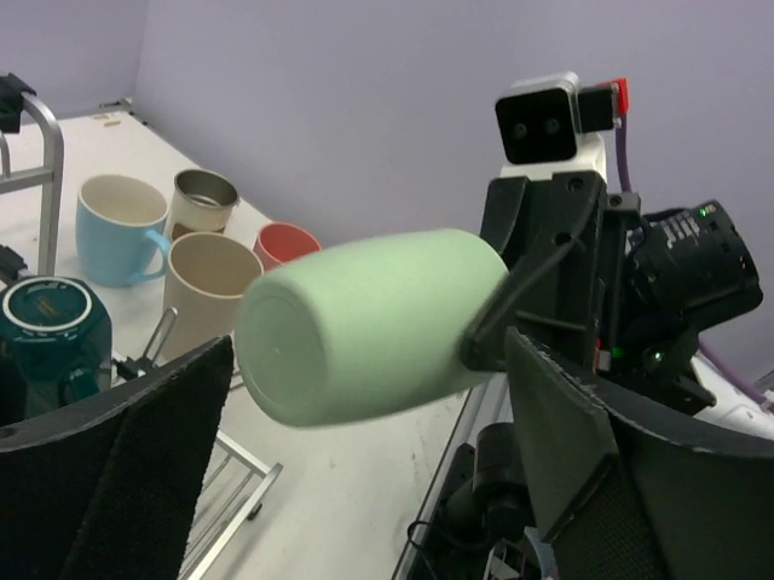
If the image were spun half a turn in its own plane, would the light blue mug @ <130, 226> lie to the right or left of the red cup @ <281, 242>?
1: right
2: left
1
Going straight to the light blue mug @ <130, 226> from the mint green cup @ <347, 335>, does the wrist move toward the image's left or right side?
1: right
2: left
2
Would the mint green cup @ <347, 335> need a longer hook than the red cup @ <281, 242> to pull it in to the camera?
1: yes
2: no
2
